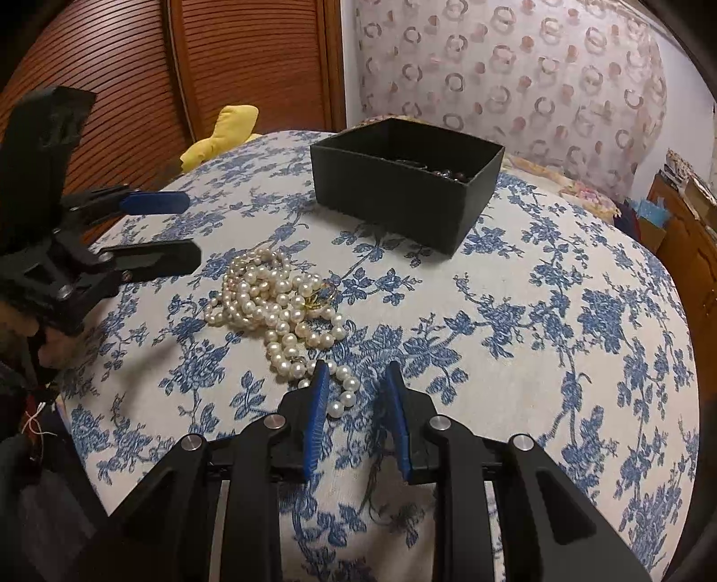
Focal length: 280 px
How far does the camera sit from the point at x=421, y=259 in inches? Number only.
7.3
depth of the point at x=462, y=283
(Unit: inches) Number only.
6.7
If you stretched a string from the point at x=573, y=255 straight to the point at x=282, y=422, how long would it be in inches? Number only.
10.1
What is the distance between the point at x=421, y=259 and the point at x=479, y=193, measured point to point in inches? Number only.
2.7
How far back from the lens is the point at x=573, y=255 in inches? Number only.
7.4
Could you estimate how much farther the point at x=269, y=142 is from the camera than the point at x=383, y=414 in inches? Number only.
10.4
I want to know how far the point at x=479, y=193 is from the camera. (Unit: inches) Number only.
6.9
